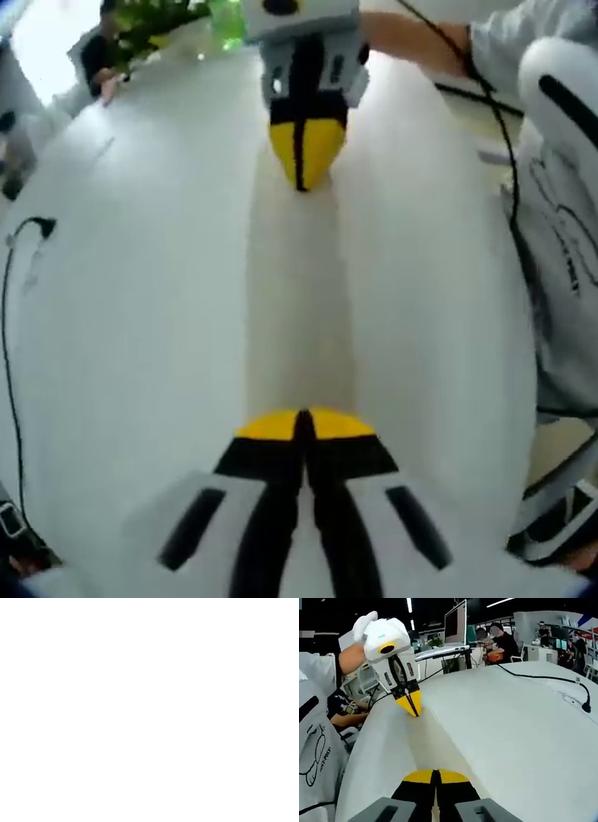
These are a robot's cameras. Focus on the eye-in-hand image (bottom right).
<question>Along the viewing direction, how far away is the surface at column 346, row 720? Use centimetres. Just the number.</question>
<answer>56.1</answer>
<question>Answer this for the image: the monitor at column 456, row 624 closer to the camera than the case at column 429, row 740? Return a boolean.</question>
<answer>false</answer>
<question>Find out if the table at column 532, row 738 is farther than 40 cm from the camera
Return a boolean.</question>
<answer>false</answer>
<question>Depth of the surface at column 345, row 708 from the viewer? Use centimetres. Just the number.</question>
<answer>59.9</answer>
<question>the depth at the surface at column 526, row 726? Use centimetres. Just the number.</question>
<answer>19.7</answer>
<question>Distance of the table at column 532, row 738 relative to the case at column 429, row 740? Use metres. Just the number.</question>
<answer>0.179</answer>
